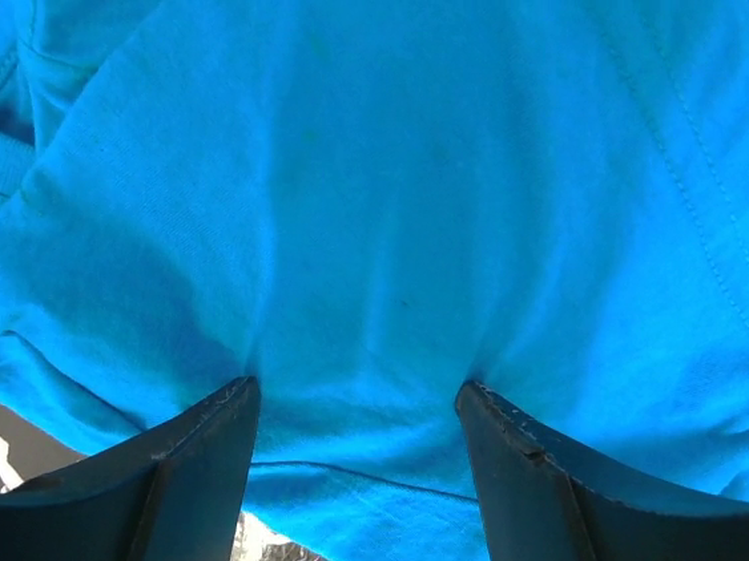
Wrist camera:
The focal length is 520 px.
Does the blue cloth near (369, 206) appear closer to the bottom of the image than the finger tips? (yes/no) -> no
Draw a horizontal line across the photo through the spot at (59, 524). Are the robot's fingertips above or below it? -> above
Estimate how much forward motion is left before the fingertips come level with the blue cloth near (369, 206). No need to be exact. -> 1 inch
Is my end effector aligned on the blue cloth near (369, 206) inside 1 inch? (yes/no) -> no
